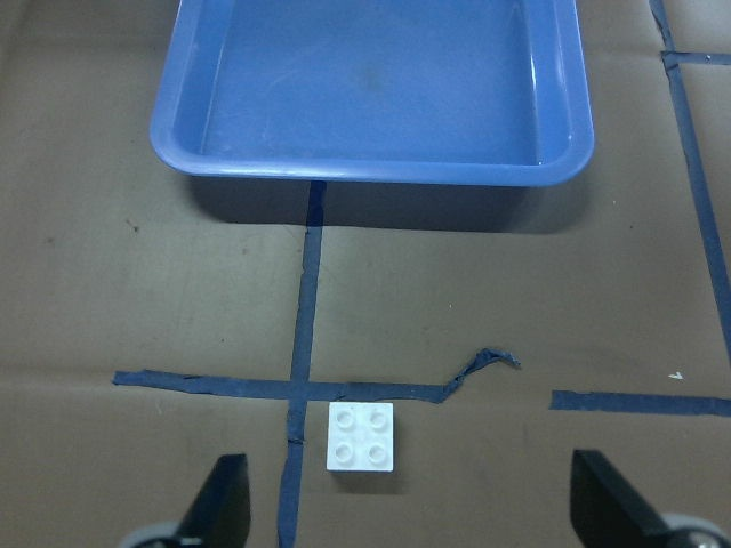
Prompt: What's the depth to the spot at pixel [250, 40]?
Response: 38.1 centimetres

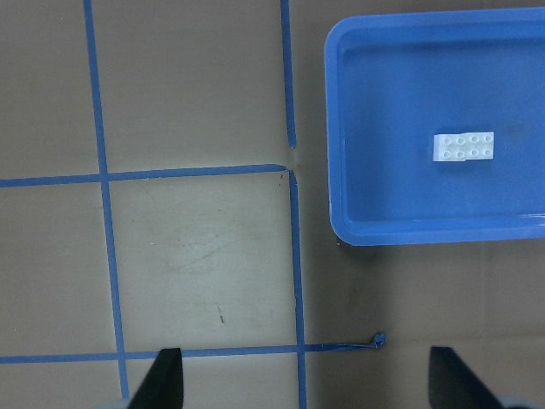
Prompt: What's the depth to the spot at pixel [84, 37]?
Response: 49.7 centimetres

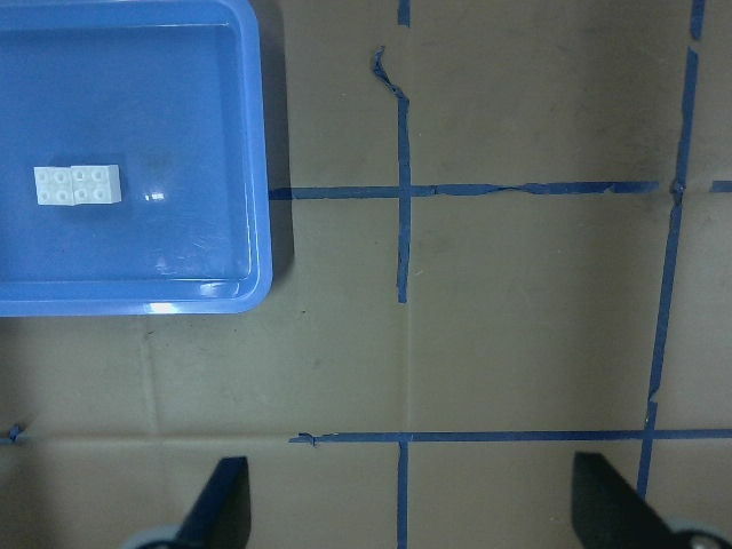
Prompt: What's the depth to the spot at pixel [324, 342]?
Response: 49.9 centimetres

